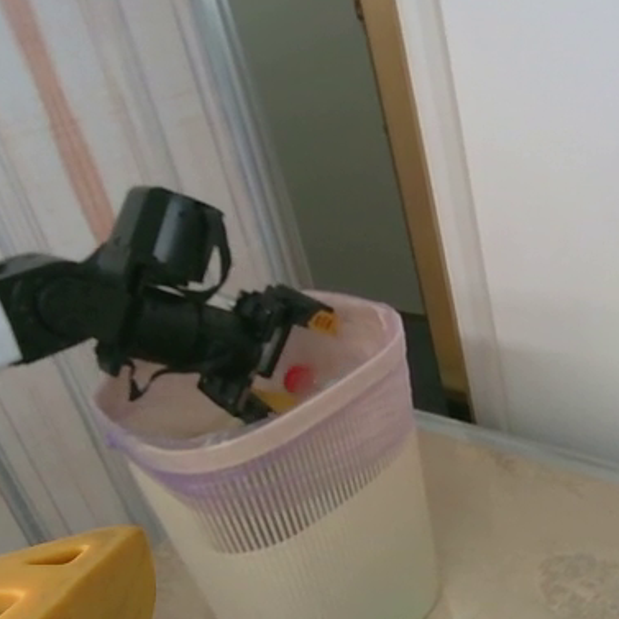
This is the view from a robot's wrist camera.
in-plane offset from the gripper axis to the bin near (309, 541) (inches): left: 2.6, down: 12.1
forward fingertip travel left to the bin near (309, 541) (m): 0.306
